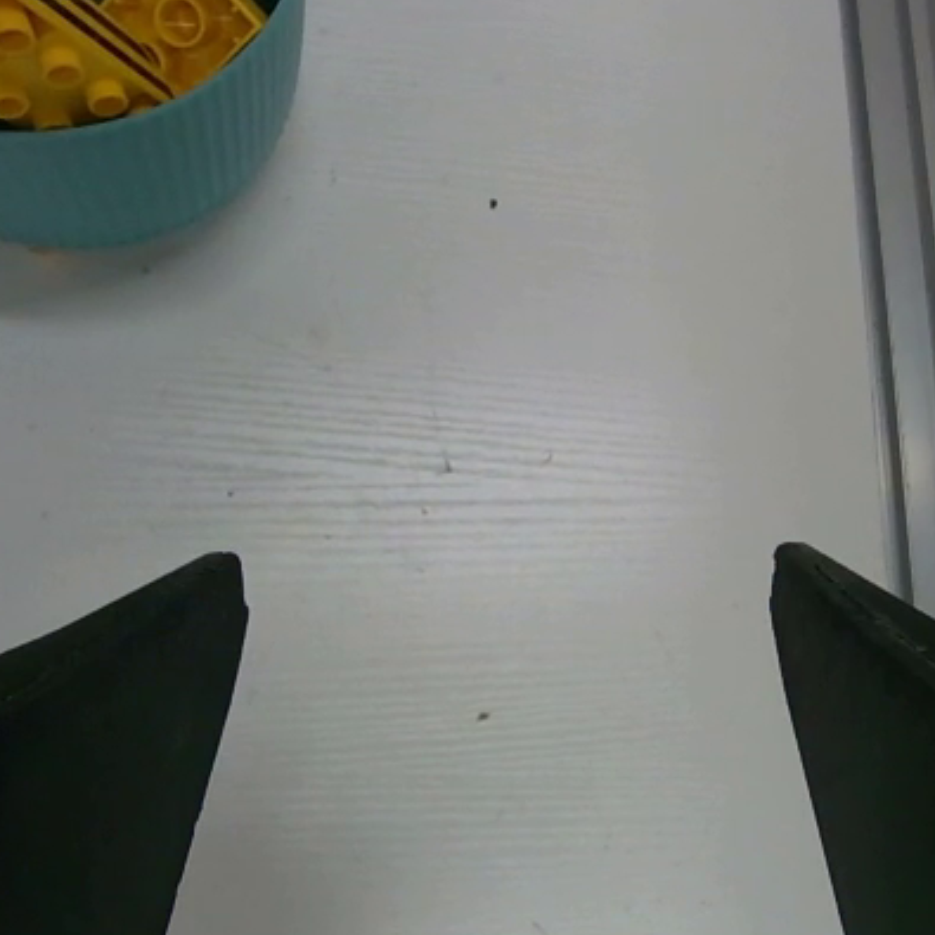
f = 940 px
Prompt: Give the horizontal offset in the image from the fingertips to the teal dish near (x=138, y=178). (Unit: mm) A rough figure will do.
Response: Left: 105 millimetres

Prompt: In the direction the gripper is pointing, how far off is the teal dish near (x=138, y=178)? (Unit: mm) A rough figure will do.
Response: Roughly 141 millimetres

